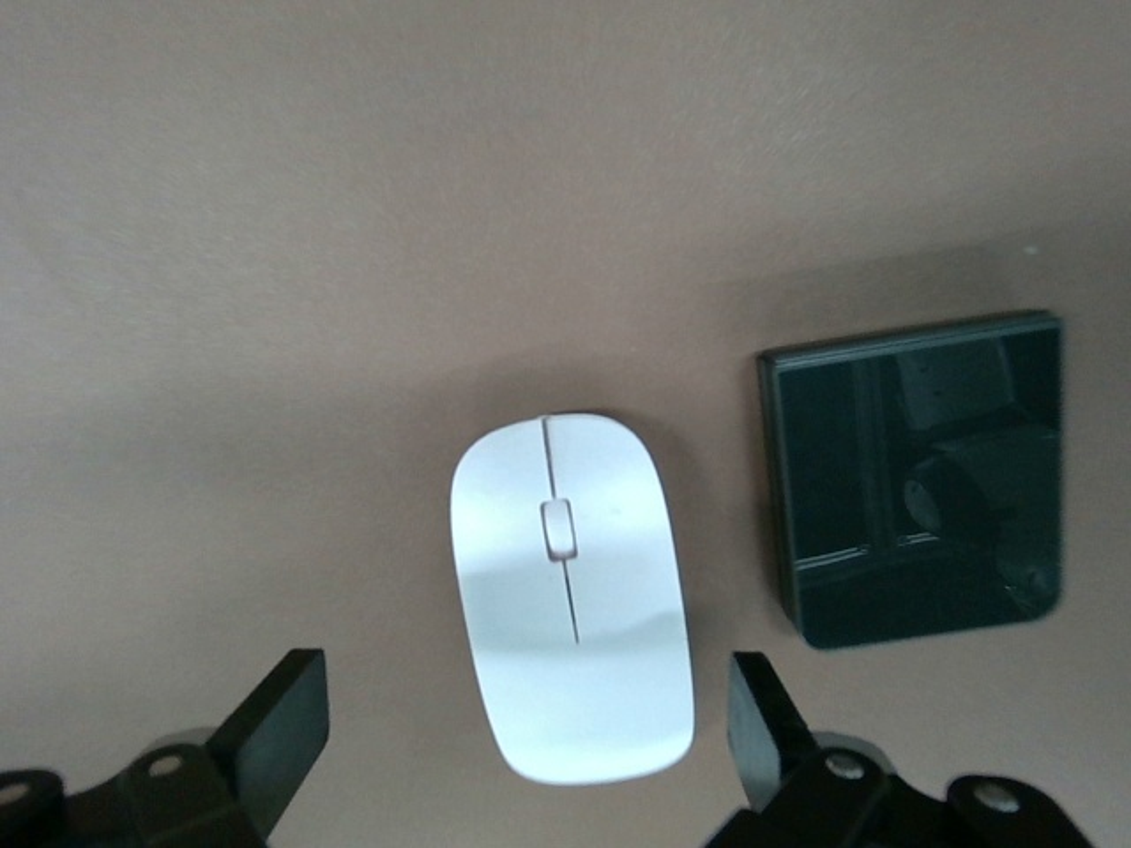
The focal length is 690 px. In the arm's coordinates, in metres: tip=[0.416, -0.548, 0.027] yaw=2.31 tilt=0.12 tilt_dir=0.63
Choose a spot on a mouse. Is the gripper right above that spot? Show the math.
Mouse: at (562, 546)
Spot straight below the gripper: (532, 657)
Gap right in the image ~ 0.009 m
Gap up in the image ~ 0.030 m
Image right, in the arm's axes = (cos(yaw), sin(yaw)) = (cos(2.31), sin(2.31)) = (-0.674, 0.739)
Image up, in the arm's axes = (-sin(yaw), cos(yaw)) = (-0.739, -0.674)
Move = gap right * image right + gap up * image up = 0.009 * (-0.674, 0.739) + 0.030 * (-0.739, -0.674) = (-0.028, -0.014) m
Target = tip + move = (0.416, -0.548) + (-0.028, -0.014) = (0.388, -0.562) m
Distance to move = sqrt((-0.028)**2 + (-0.014)**2) = 0.031 m
Lined up (within 0.02 m)? 0.031 >= 0.02, so no
